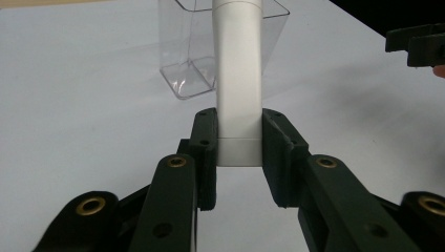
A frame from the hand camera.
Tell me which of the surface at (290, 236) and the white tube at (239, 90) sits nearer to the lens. the white tube at (239, 90)
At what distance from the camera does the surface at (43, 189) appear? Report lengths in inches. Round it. 7 inches
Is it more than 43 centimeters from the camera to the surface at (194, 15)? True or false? false
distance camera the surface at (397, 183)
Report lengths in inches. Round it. 10 inches
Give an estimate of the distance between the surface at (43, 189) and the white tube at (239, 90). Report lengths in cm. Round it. 18 centimeters
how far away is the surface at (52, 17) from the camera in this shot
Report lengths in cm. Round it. 29 centimeters
